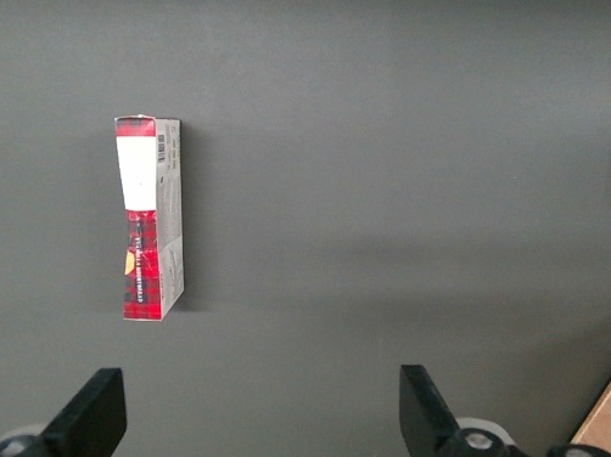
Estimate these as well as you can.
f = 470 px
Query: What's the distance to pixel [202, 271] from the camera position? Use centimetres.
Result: around 56.7 cm
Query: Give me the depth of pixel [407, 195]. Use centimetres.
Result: around 55.0 cm
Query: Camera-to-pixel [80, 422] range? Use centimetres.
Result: around 11.1 cm
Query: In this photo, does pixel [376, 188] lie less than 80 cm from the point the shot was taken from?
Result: yes
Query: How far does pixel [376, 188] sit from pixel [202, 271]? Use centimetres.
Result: around 22.9 cm
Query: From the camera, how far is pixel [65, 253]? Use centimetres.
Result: around 55.7 cm
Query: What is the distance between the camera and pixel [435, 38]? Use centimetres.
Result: around 51.1 cm
